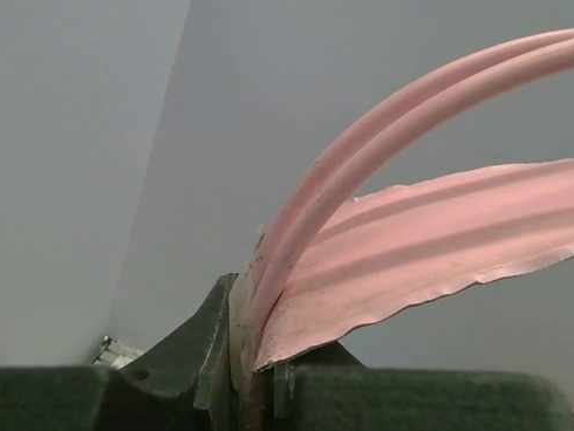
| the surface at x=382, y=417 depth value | 0.031 metres |
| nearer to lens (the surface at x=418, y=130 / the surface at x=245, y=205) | the surface at x=418, y=130 |
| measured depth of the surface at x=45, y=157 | 0.490 metres |
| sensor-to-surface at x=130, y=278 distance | 0.883 metres |
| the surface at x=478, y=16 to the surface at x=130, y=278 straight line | 0.726 metres |
